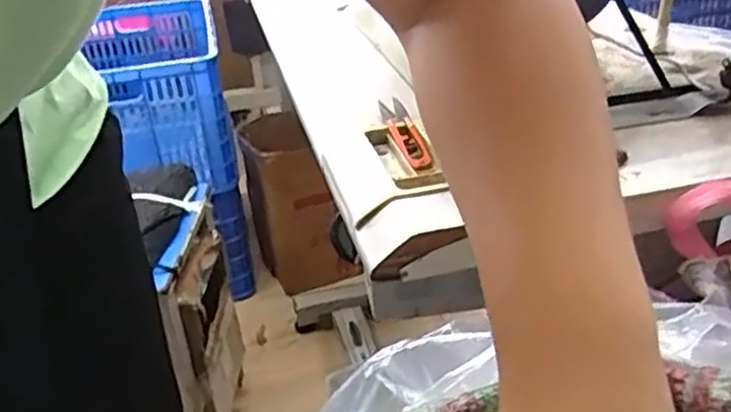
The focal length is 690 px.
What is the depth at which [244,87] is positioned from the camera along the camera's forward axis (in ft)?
7.320

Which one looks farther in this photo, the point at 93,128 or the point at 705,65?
the point at 705,65

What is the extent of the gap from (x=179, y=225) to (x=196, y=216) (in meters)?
0.034

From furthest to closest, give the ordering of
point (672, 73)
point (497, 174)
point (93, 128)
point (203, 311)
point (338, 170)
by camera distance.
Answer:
1. point (203, 311)
2. point (672, 73)
3. point (338, 170)
4. point (93, 128)
5. point (497, 174)

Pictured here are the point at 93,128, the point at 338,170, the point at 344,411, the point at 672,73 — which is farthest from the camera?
the point at 672,73

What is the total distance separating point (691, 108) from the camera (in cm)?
64.8

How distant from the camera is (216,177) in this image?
1.405m

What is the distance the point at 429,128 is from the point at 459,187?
0.037 metres

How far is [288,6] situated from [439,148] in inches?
30.06

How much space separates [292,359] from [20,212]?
1006 millimetres

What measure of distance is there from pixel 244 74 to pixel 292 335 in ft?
3.572

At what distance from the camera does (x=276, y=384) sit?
1.377 m

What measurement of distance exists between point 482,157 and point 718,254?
1.301 ft

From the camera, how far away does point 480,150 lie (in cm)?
29.2

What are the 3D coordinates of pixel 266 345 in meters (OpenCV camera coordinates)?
(-0.203, 0.287, 1.436)

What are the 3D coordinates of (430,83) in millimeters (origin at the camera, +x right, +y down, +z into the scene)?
(31, -57, 323)

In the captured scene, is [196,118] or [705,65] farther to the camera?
[196,118]

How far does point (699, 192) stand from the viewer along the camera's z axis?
19.88 inches

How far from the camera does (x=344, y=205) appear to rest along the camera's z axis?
1.945 ft

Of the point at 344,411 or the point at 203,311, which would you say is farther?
the point at 203,311

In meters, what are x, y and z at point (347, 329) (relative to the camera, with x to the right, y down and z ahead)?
(-0.036, 0.249, 1.407)

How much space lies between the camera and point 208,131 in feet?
4.476

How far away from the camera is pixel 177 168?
3.833 ft
